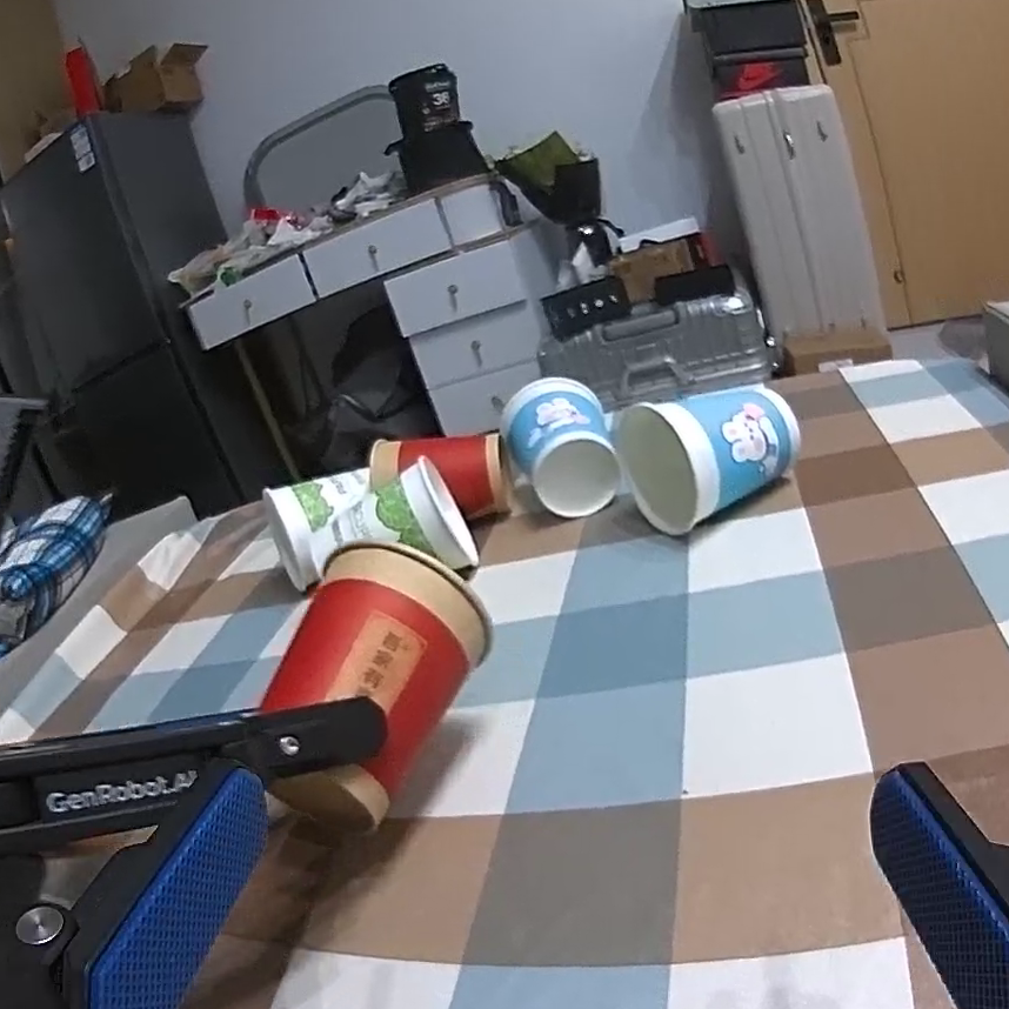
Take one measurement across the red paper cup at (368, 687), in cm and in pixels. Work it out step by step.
Actual span ≈ 5.7 cm
Edges: (288, 647), (438, 722)
Apparent span = √((438 - 288)² + (722 - 647)²) = 168 px
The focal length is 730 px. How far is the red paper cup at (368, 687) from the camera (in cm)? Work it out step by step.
Depth = focal length · actual span / apparent span = 730 · 5.7 / 168 = 24.8 cm
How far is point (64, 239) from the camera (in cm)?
166.1
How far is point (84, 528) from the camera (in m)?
0.561
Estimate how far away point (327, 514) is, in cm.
45.2
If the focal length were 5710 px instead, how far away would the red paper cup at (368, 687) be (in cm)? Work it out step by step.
Depth = focal length · actual span / apparent span = 5710 · 5.7 / 168 = 193.7 cm
